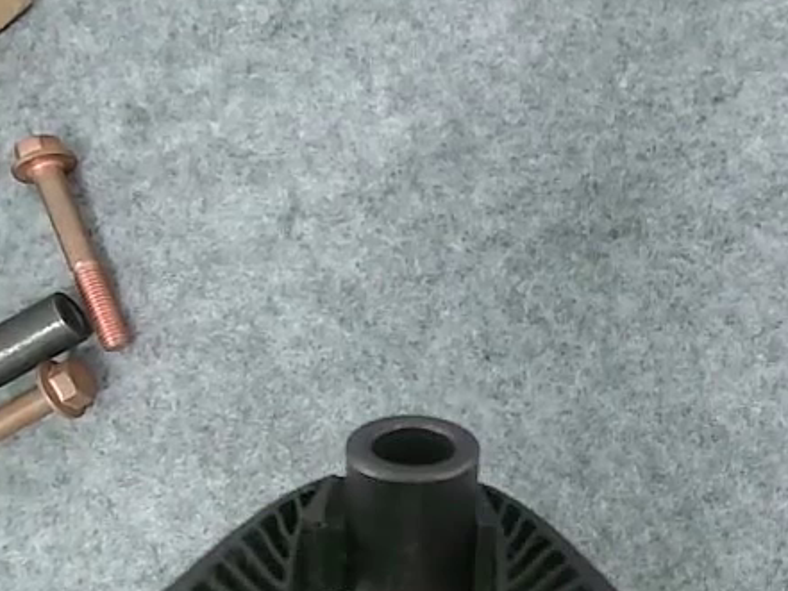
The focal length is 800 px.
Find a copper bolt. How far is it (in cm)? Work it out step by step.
Position in the image: (45, 161)
Endpoints: (29, 136), (130, 331)
Apparent span = √((130 − 29)² + (331 − 136)²) = 220 px
True span ≈ 7.0 cm
Depth = focal length × true span ÷ apparent span = 800 × 7.0 ÷ 220 = 25.5 cm
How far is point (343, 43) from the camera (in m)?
0.274
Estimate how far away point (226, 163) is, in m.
0.273
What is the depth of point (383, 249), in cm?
26.5
